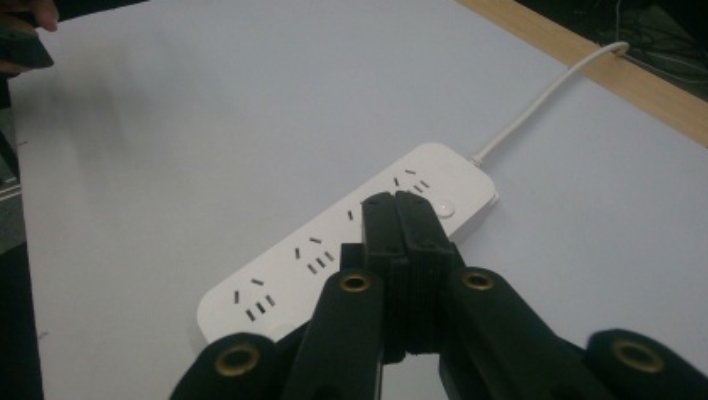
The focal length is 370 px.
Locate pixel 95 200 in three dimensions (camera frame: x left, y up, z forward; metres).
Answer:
(0.202, 0.000, 0.284)

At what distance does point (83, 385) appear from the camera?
0.676ft

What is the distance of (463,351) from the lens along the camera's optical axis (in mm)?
63

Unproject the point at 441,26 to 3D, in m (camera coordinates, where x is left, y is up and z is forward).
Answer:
(-0.104, 0.207, 0.434)

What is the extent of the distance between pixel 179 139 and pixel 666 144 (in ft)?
1.394

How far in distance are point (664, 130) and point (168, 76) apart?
47.8 cm

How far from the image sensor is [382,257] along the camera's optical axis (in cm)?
7.8

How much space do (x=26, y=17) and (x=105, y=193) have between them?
0.511 ft

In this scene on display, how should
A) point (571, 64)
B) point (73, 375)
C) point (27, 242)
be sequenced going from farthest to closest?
point (571, 64)
point (27, 242)
point (73, 375)

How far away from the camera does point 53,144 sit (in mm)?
319

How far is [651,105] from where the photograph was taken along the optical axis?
1.173 feet

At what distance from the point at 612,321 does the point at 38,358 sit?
0.350m

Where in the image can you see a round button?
(443, 208)

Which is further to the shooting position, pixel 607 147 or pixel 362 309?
pixel 607 147

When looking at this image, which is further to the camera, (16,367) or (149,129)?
(149,129)

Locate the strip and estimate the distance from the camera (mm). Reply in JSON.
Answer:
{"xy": [316, 250], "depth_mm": 223}

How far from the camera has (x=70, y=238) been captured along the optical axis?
263 millimetres

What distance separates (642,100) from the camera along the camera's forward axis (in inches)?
14.28

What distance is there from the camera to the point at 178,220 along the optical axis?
0.273m
